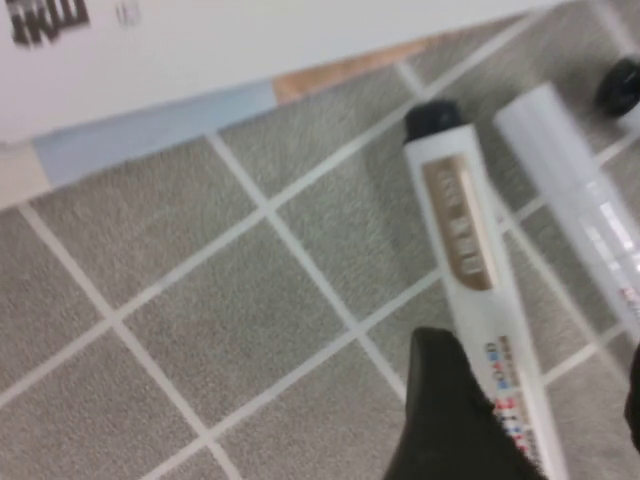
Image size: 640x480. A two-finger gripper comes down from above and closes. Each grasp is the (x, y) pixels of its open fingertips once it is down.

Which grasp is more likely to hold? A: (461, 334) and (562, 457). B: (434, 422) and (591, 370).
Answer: B

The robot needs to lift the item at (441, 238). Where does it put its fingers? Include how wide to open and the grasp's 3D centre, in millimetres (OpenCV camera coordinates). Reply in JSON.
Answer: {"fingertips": [[393, 291], [542, 246]], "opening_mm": 38, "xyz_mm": [38, 5, 150]}

